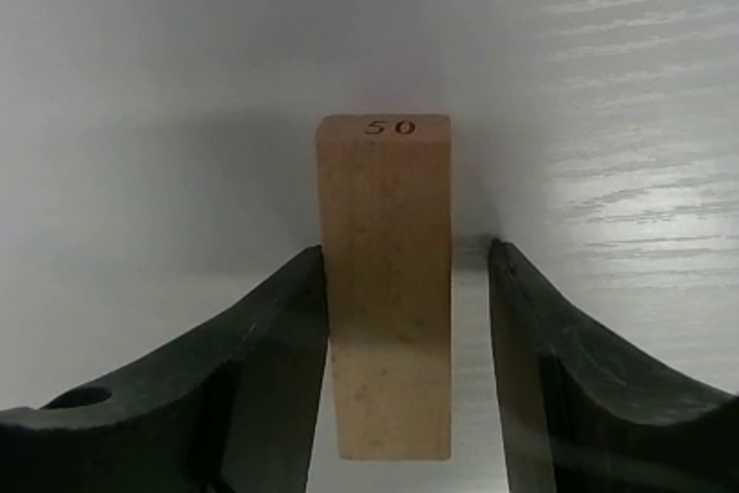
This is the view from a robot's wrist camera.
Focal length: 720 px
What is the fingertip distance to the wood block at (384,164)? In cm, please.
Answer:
Around 2.7 cm, I'd say.
